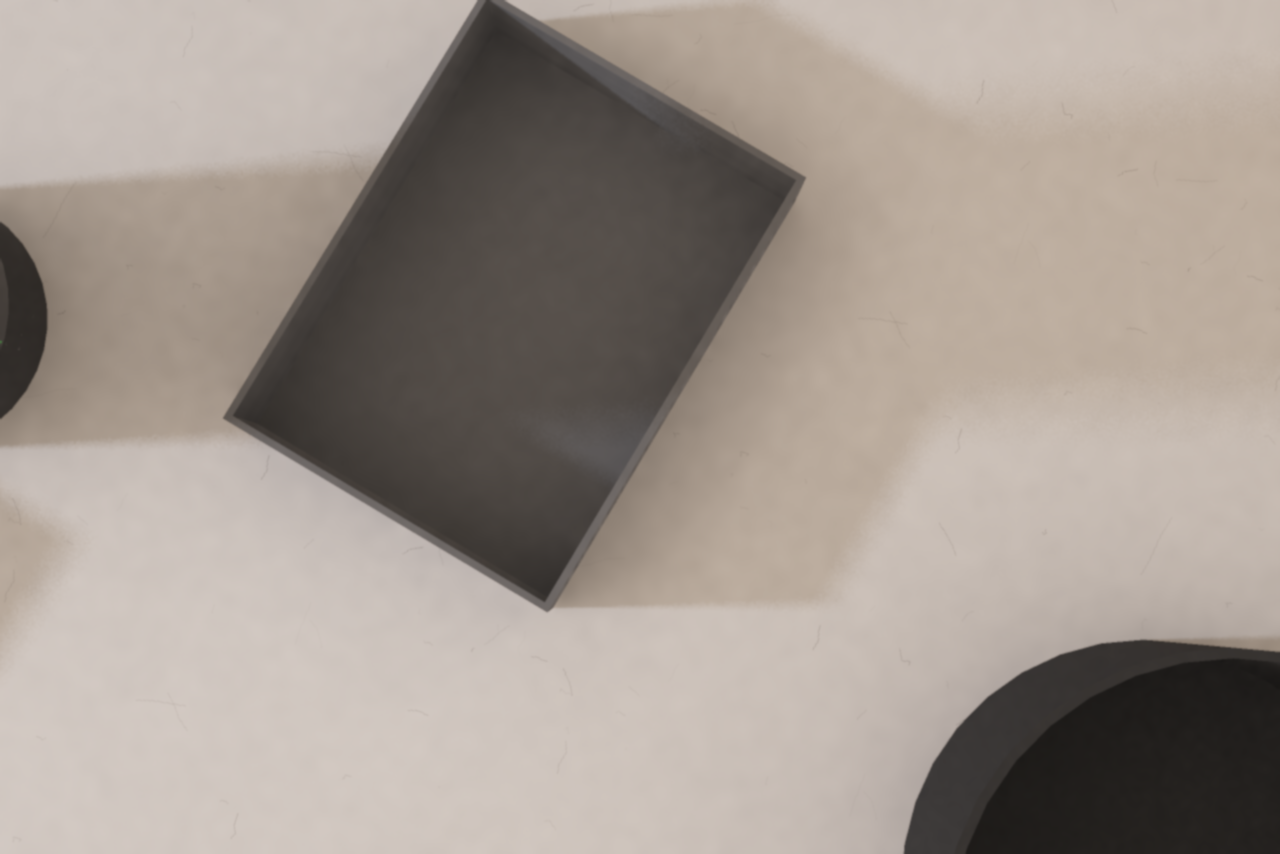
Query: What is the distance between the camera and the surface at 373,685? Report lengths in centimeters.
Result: Its depth is about 62.8 cm.
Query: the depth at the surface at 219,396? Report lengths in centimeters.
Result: I'd say 63.4 cm.
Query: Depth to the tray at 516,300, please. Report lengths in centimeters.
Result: That's 63.3 cm.
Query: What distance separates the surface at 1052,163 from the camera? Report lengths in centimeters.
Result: Its depth is about 63.9 cm.
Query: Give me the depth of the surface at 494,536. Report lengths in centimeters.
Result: Somewhere near 62.8 cm.
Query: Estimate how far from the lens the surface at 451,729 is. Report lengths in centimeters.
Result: The depth is 62.7 cm.
